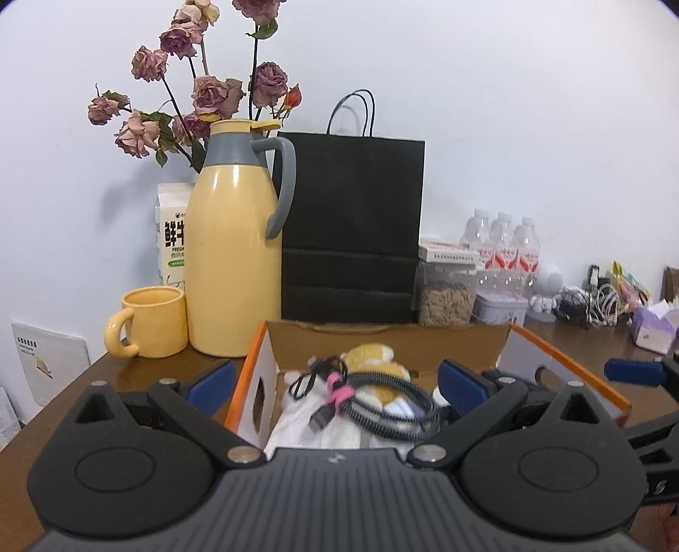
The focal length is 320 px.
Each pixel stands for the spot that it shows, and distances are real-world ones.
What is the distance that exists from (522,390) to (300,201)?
0.47m

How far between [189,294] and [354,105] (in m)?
0.47

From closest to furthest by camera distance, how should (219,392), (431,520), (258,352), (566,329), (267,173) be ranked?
(431,520), (219,392), (258,352), (267,173), (566,329)

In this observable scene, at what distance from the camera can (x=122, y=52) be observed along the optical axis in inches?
19.16

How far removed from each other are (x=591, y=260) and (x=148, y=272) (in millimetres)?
1125

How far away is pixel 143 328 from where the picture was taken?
1.159 ft

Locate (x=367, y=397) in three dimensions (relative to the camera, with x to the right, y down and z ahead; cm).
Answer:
(2.6, 9.7, 25.8)

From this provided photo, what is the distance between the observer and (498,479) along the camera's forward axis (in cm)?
4.7

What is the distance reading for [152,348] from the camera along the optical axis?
0.36 m

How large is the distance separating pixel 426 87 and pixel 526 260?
0.43m

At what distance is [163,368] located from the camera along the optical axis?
34.8cm

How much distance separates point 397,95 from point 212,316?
0.54m

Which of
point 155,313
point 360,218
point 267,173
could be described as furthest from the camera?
point 360,218

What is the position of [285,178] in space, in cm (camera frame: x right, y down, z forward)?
(-6.0, -12.3, 35.3)

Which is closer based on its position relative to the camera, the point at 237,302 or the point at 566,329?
the point at 237,302

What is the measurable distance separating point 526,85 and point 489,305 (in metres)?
0.54

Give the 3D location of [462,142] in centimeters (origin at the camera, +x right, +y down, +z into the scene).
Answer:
(26.5, -30.0, 58.9)

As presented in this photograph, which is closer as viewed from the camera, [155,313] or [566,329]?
[155,313]

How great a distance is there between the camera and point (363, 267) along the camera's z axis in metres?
0.53

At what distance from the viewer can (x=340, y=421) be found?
0.20 metres

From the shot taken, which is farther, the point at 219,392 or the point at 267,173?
the point at 267,173

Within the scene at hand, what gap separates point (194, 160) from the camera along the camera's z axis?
0.46 m

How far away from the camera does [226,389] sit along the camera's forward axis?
125mm
